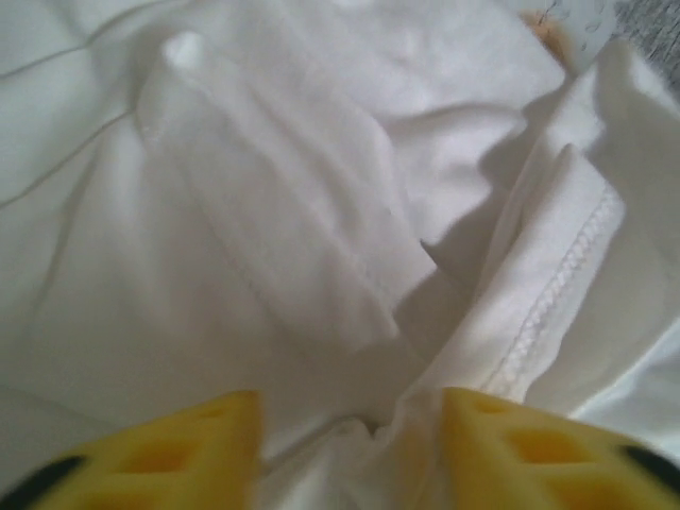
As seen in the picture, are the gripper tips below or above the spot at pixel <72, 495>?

The gripper tips appear above the spot at pixel <72, 495> in the picture.

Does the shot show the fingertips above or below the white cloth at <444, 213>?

The fingertips appear below the white cloth at <444, 213> in the shot.

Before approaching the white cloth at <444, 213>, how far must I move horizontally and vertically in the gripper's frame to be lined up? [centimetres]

Move 3.2 cm to the right and 2.3 cm up.

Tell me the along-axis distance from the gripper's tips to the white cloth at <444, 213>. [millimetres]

Roughly 64 mm ahead of the tips.

